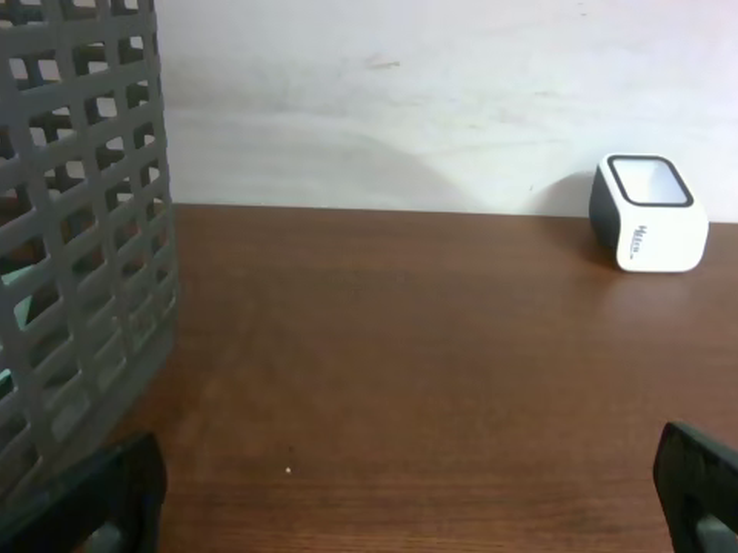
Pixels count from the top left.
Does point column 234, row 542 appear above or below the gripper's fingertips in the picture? Below.
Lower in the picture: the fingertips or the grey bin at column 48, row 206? The fingertips.
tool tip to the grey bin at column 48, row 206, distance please 20.8 centimeters.
